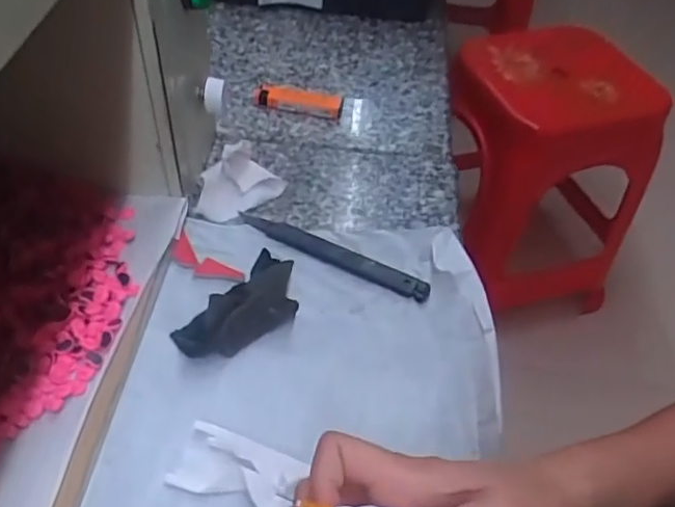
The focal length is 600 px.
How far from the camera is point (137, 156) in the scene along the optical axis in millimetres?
420

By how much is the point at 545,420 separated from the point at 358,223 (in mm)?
1106

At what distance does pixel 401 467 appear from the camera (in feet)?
0.814

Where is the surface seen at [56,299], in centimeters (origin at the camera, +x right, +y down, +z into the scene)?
(-17.2, 2.8, 35.4)

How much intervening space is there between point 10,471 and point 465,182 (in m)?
1.478

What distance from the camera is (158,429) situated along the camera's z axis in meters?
0.333

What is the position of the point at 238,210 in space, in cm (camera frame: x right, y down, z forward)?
(-7.6, -3.3, 46.0)

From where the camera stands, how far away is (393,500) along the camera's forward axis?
244mm

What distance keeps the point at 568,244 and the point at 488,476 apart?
3.597 feet

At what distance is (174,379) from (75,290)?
85 mm

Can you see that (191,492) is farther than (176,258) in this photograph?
No

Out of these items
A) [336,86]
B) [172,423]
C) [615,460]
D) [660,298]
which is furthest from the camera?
[660,298]

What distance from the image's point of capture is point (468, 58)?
1.111 meters

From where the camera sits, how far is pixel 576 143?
3.580 feet

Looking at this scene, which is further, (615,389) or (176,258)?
(615,389)

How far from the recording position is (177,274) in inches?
16.39

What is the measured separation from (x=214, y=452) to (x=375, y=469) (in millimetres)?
113

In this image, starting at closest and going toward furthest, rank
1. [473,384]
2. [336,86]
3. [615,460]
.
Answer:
1. [615,460]
2. [473,384]
3. [336,86]

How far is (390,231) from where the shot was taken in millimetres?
454

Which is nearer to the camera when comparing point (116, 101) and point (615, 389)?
point (116, 101)

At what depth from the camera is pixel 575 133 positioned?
1.083 metres

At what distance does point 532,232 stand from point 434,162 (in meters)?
0.760

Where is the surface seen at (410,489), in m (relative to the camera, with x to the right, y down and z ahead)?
(0.029, 0.095, 0.242)
